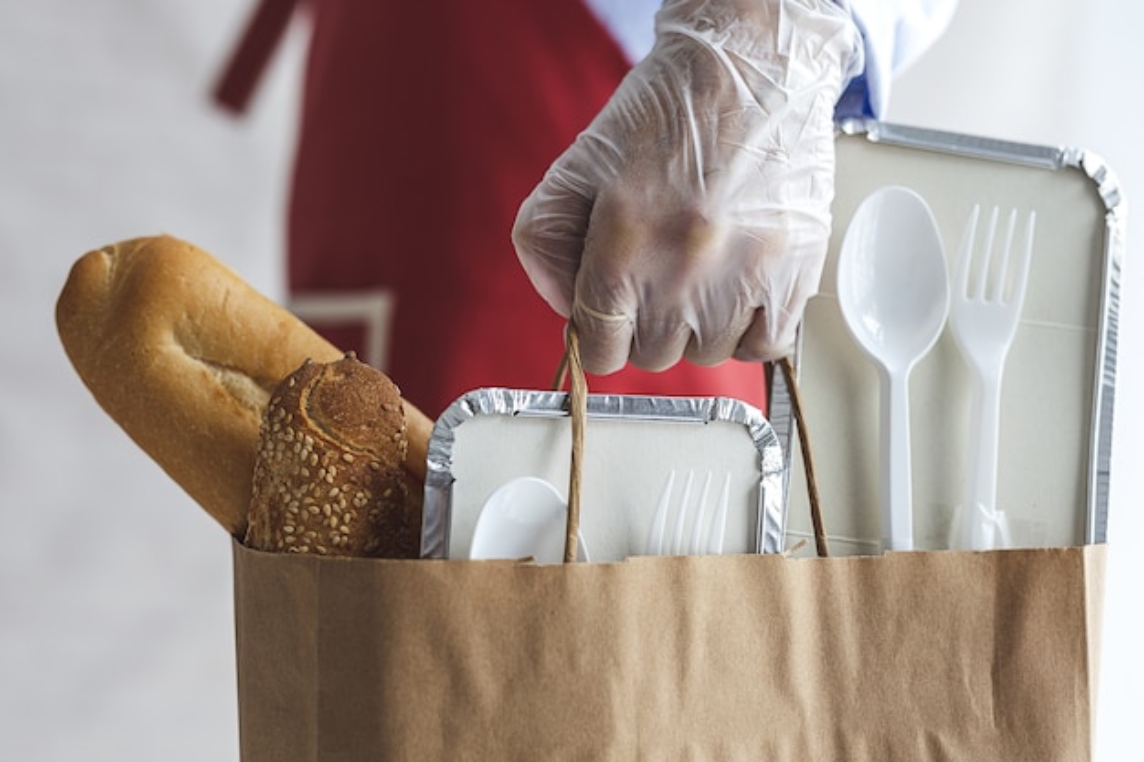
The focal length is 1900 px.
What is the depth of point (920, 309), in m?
0.786
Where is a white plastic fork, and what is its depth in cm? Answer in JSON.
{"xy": [984, 357], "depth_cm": 78.9}
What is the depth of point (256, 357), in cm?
77.8
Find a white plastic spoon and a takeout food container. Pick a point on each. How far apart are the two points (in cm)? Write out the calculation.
White plastic spoon: pixel (894, 326), depth ≈ 78.6 cm
Takeout food container: pixel (940, 381), depth ≈ 80.4 cm
Difference across the image ≈ 3.2 cm
Depth difference = 80.4 - 78.6 = 1.8 cm
Distance = √(difference across the image² + depth difference²) = √(3.2² + 1.8²) = 3.7 cm
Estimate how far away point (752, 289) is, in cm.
74.4
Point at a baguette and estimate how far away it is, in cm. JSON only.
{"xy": [190, 364], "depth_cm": 76.6}
